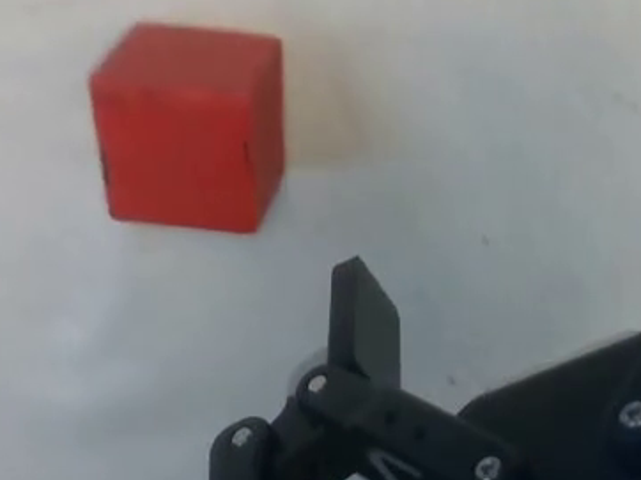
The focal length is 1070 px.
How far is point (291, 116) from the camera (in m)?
0.379
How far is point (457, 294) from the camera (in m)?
0.417
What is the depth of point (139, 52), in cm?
34.4
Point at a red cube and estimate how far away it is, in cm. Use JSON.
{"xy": [186, 100], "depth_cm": 32.6}
